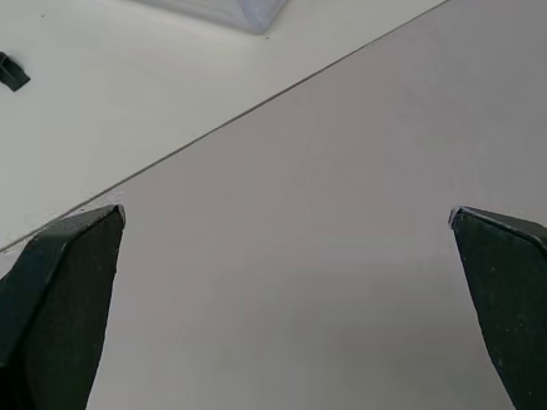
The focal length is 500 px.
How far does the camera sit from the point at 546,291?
75 mm

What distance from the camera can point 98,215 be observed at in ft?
0.292

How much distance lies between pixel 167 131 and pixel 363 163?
114 millimetres

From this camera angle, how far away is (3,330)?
0.058 m

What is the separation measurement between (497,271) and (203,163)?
0.572 ft

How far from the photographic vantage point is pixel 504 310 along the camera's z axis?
0.087m

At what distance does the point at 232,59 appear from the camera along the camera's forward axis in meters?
0.270

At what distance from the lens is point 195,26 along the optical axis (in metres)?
0.297

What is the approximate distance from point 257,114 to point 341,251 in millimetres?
91

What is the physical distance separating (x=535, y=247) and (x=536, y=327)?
1.2 cm

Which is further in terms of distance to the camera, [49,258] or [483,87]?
[483,87]

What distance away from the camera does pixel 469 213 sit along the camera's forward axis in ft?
0.325

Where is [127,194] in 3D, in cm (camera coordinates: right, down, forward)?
(-7.7, -0.5, 25.6)

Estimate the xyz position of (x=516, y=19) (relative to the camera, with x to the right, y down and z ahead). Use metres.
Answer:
(0.098, -0.075, 0.204)

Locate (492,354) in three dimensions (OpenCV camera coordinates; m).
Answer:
(0.039, 0.027, 0.091)

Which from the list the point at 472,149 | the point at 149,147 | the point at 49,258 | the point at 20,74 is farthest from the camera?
the point at 20,74

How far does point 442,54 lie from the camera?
21.0 centimetres

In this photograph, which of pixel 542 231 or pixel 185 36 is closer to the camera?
pixel 542 231

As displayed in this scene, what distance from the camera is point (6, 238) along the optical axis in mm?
292

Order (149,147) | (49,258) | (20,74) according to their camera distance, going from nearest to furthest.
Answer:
(49,258)
(149,147)
(20,74)

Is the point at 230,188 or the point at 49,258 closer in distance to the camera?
the point at 49,258

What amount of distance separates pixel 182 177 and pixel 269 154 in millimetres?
47

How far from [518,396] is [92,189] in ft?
0.778
